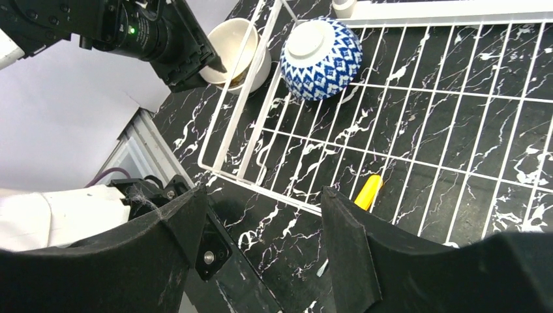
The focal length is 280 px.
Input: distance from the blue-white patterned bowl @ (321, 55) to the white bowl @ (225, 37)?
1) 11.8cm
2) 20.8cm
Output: 2
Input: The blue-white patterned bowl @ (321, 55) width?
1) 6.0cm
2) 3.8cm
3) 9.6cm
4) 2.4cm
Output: 3
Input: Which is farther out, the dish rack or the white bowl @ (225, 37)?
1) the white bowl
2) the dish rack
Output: 1
